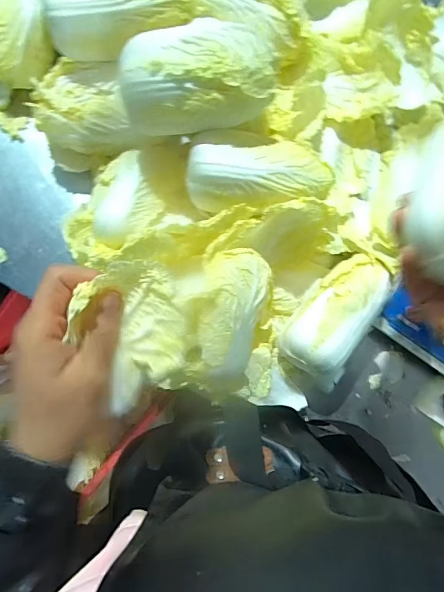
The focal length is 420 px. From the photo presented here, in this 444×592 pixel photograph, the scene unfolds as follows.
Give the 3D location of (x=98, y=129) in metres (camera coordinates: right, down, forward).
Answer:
(-0.159, -0.215, 0.535)

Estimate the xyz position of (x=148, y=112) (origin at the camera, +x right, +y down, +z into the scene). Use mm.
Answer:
(-83, -206, 468)

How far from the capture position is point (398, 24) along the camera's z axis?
1.961 ft

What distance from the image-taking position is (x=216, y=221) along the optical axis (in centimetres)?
49.2

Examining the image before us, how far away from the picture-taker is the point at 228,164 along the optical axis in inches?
18.61

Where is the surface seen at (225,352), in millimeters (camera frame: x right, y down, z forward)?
(4, 68, 504)

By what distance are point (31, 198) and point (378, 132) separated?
519mm

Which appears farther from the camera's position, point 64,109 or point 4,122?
point 4,122

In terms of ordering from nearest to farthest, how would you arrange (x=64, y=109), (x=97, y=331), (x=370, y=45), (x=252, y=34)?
(x=97, y=331) < (x=252, y=34) < (x=64, y=109) < (x=370, y=45)

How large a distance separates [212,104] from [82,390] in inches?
13.40

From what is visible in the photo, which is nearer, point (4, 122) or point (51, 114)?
point (51, 114)

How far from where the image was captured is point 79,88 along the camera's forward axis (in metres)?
0.516

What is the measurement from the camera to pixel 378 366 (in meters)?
0.575

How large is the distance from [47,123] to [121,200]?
0.138 m

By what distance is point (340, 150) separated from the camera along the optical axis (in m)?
0.606

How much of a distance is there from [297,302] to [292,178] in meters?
0.172

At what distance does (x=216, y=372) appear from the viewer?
51.3 cm

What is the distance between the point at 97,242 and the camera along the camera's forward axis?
0.525 m

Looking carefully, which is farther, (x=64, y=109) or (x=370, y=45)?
(x=370, y=45)

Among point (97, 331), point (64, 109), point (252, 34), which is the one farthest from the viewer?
point (64, 109)

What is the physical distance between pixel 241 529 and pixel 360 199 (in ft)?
1.636

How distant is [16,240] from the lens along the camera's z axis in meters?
0.591

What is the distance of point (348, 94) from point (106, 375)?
1.847ft
